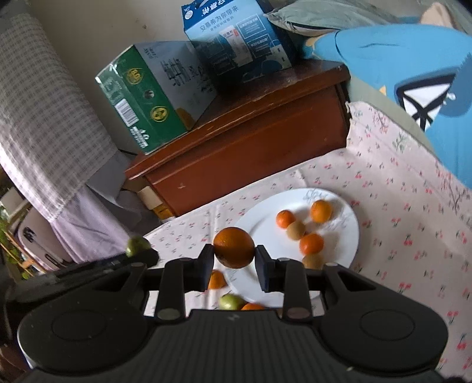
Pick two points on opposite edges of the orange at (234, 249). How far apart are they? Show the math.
Actual size ~ 2.7 cm
Edges: (234, 227), (234, 268)
Size in the image = 268 - 227 = 41 px
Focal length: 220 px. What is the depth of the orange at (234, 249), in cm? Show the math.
Depth = focal length * actual size / size in the image = 220 * 2.7 / 41 = 14.5 cm
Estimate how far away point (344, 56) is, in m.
0.279
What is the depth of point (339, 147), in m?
0.409
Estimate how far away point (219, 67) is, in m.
0.543
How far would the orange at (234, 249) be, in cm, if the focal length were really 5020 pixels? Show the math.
Depth = focal length * actual size / size in the image = 5020 * 2.7 / 41 = 330.6 cm
